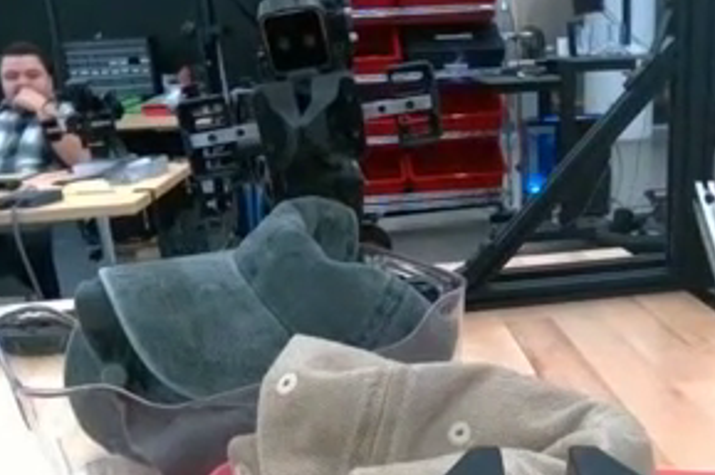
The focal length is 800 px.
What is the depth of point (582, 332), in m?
0.71
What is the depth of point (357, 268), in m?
0.48
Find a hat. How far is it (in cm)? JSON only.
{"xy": [191, 320], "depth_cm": 45.1}
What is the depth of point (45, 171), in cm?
237.5
